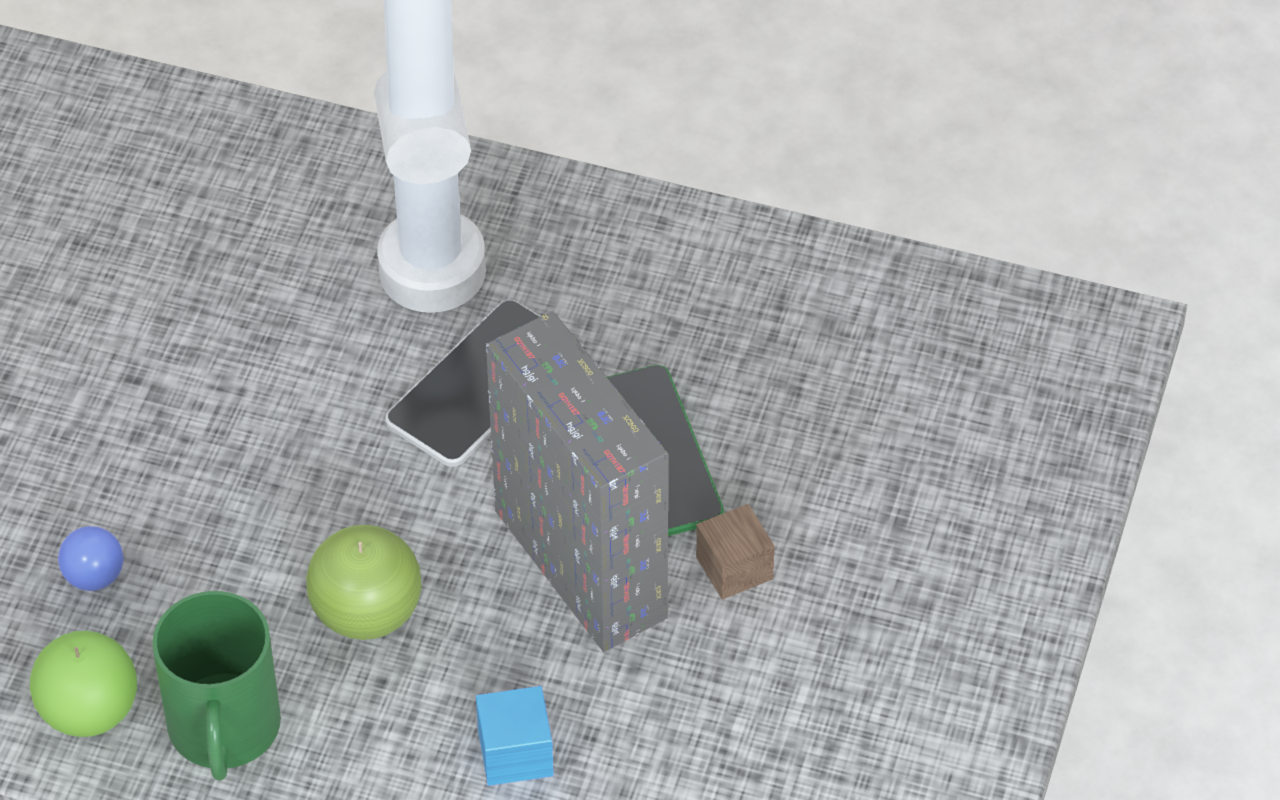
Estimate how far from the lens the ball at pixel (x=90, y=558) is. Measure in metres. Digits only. 2.93
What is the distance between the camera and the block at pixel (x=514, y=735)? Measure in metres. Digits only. 2.83
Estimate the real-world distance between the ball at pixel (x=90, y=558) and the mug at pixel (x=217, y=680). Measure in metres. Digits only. 0.13
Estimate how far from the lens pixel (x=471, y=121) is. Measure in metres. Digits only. 4.33
